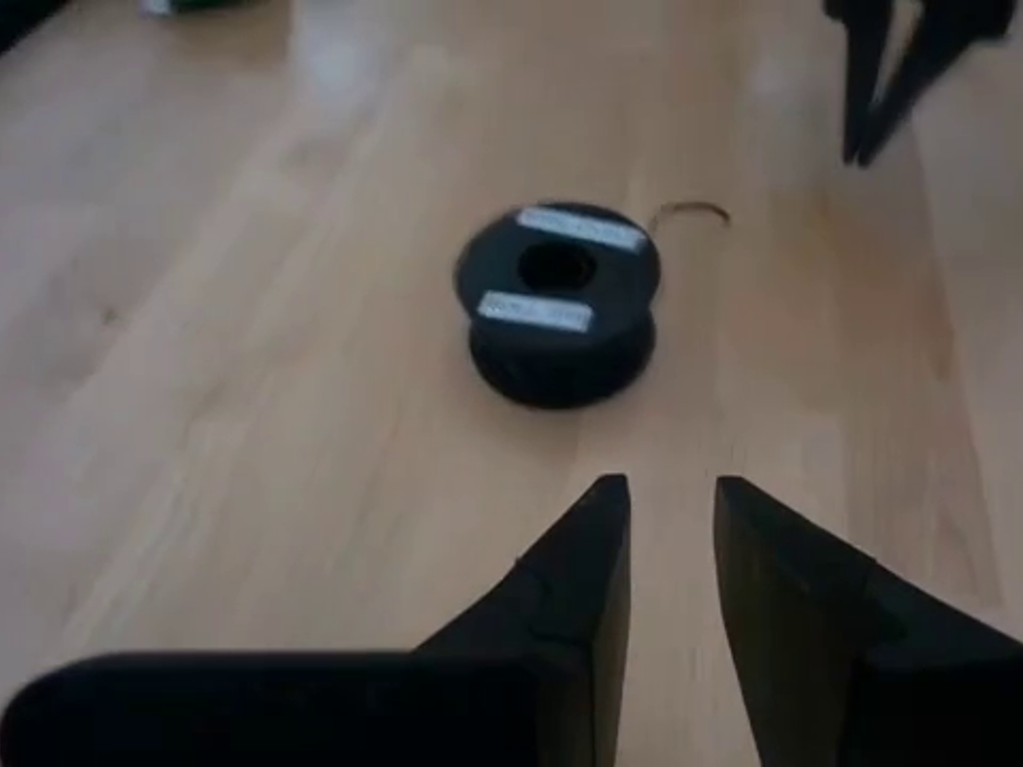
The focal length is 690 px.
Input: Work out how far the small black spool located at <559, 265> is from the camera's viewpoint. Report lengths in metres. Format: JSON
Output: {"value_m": 0.233}
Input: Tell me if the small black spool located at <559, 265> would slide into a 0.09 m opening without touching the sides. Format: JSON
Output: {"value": true}
